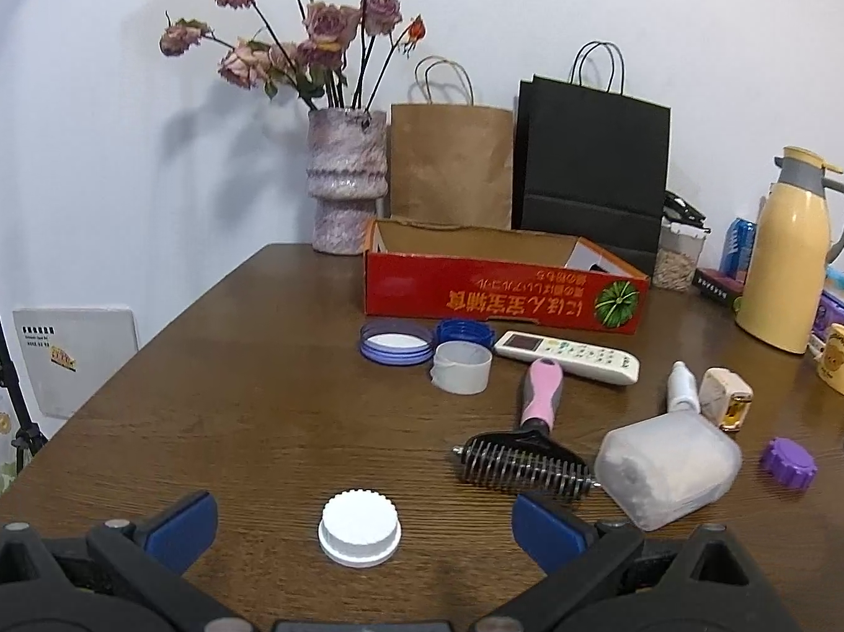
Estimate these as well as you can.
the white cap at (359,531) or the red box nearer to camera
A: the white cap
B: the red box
A
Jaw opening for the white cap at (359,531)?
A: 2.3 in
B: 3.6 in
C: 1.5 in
C
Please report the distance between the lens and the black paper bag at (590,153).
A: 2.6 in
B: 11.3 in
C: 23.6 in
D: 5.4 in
C
